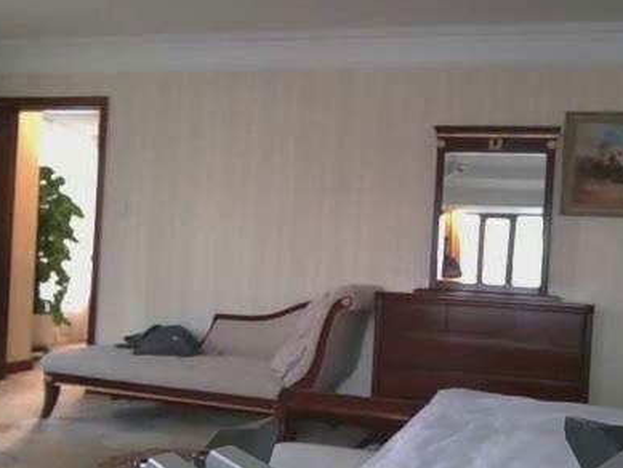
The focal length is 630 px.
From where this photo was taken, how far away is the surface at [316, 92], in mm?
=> 4022 mm.
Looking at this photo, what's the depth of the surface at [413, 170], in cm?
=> 378.2 cm.
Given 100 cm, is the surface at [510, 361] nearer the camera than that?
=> Nope.
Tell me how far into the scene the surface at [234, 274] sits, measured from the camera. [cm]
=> 410.9 cm.
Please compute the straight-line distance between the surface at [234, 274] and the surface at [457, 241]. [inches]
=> 56.4 in.
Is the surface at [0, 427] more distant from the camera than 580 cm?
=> Nope.
